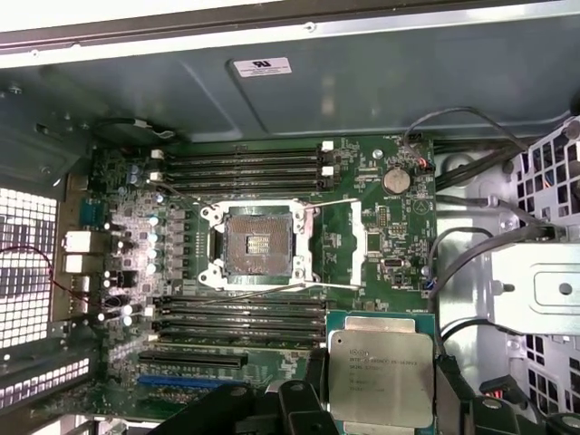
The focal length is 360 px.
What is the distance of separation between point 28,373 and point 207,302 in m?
0.125

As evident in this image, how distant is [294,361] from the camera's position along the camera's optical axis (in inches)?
10.69

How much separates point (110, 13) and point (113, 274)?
7.87 inches

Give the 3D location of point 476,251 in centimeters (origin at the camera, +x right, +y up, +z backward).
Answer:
(10.7, -1.5, -20.3)

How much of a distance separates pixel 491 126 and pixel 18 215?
1.116ft

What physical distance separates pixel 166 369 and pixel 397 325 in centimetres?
21.2

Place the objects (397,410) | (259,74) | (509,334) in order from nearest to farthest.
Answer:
(397,410), (259,74), (509,334)

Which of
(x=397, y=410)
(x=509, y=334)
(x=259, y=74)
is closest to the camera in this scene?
(x=397, y=410)

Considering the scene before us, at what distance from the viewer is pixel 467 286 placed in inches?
10.52

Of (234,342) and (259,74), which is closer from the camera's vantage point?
(259,74)

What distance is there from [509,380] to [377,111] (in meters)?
0.189

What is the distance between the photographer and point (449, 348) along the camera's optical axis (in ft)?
0.863

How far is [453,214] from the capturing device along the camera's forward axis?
279mm

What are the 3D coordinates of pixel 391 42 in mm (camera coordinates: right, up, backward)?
(46, 82, -161)

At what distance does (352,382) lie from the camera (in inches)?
5.62

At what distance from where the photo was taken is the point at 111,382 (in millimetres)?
285

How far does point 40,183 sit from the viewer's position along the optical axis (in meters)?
0.263

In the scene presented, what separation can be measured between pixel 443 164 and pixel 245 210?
16.3 cm

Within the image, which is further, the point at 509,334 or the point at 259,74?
the point at 509,334

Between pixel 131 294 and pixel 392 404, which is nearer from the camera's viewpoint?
pixel 392 404

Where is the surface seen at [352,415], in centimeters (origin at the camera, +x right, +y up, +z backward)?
(2.5, -7.4, -13.9)

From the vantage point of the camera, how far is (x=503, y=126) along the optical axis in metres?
0.260

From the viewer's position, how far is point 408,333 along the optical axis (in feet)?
0.475
